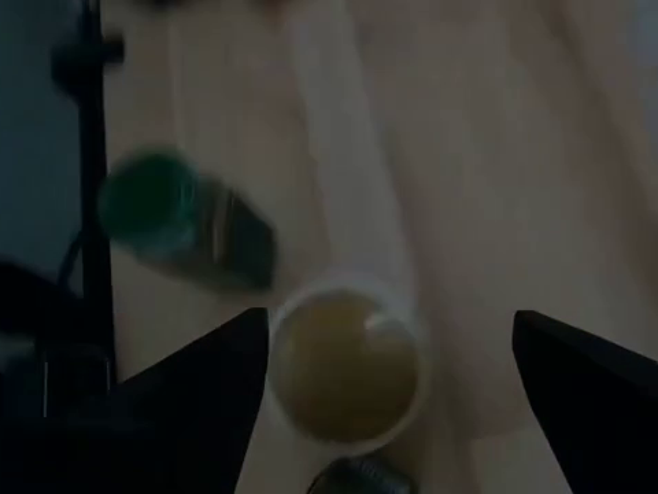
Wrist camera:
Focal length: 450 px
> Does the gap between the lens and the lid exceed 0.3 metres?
no
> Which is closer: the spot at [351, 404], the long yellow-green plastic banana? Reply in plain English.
I don't see a long yellow-green plastic banana.
